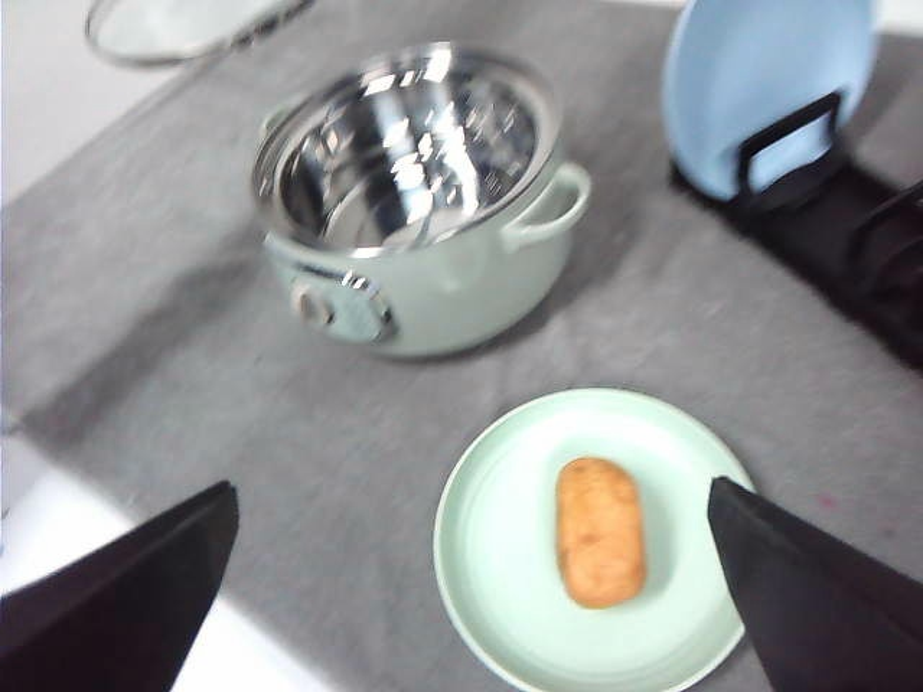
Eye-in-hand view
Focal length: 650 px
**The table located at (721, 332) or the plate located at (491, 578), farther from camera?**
The table sits farther back.

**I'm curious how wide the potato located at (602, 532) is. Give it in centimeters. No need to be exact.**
5 cm wide.

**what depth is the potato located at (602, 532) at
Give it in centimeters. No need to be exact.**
About 38 cm from the camera.

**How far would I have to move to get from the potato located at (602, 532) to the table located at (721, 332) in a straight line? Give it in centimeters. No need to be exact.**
My estimate is 20 cm.

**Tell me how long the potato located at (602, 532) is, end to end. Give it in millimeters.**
87 mm, roughly.

